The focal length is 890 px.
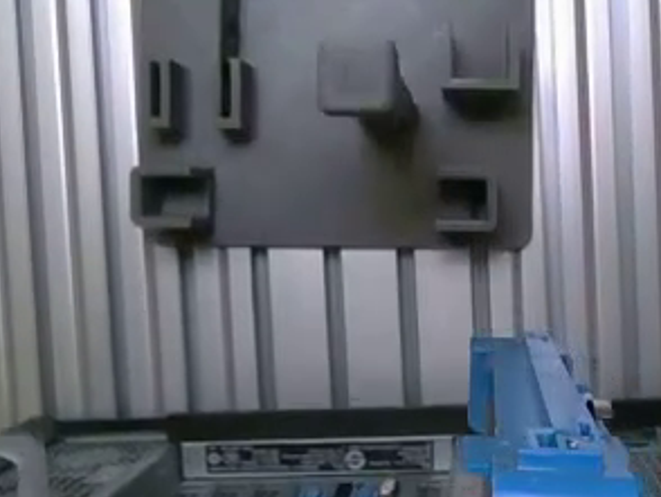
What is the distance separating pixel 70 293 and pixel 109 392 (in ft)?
0.184

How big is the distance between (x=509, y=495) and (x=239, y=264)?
373mm

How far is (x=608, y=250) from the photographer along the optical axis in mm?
457

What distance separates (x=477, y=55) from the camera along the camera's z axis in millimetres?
456

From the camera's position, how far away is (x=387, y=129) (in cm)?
46.6

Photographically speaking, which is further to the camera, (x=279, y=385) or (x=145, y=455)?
(x=279, y=385)

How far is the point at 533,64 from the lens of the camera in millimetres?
459

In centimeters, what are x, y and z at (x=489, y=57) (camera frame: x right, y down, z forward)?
(8.2, -9.8, 45.5)

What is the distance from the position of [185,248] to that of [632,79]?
253mm

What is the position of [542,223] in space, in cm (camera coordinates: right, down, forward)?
(11.2, -1.3, 46.2)

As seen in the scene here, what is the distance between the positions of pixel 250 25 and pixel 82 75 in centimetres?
9.4

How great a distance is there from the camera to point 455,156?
18.20 inches

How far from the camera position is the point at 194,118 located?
1.571ft

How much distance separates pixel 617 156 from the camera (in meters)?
0.456

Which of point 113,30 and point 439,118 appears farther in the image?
point 113,30

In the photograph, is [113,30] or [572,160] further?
[113,30]

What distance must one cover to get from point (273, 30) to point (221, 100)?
0.048 m

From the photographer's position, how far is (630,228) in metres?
0.455

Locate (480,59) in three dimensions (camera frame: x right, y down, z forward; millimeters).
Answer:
(77, -97, 456)

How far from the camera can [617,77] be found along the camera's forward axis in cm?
45.7

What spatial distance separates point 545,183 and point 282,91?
0.146 metres
